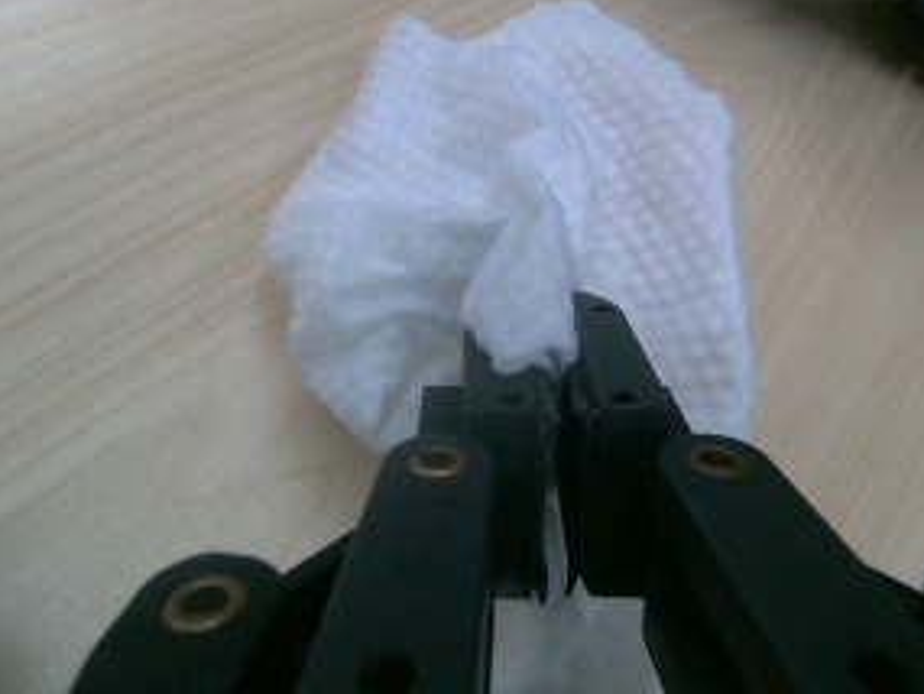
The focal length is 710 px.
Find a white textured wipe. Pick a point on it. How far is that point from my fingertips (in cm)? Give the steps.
Where the fingertips would meet: pixel (530, 351), depth: about 11.4 cm
White textured wipe: pixel (513, 179), depth: about 11.3 cm
Ahead = object depth - fingertip depth = 11.3 - 11.4 = -0.1 cm
Right of the fingertips: about -0.3 cm
Down from the fingertips: about -2.8 cm
Total distance = sqrt(ahead^2 + right^2 + down^2) = sqrt((-0.1)^2 + (-0.3)^2 + (-2.8)^2) = 2.8 cm
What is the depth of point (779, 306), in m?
0.168
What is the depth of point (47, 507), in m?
0.104
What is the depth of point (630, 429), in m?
0.075
